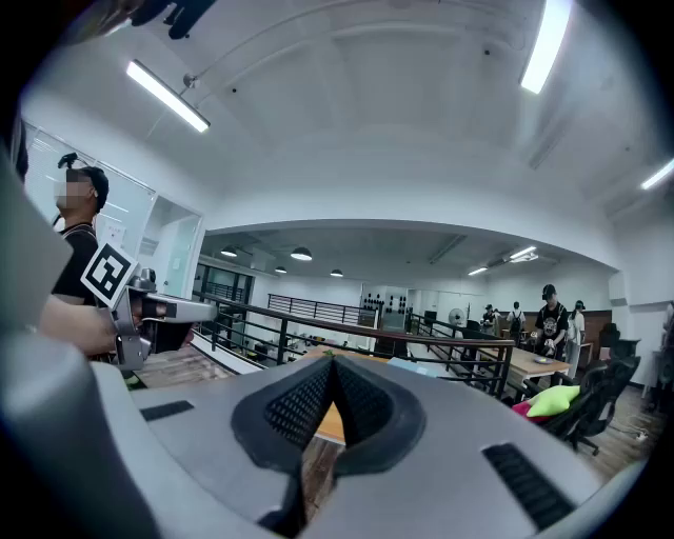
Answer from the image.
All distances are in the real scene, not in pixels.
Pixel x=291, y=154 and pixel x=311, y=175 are 2.3 feet apart.
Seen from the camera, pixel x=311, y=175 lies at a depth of 6.5 feet.
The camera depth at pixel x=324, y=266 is 23.7 feet.
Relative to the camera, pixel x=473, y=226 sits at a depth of 4.3 feet.
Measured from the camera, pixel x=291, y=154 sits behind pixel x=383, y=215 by 1.9 feet.
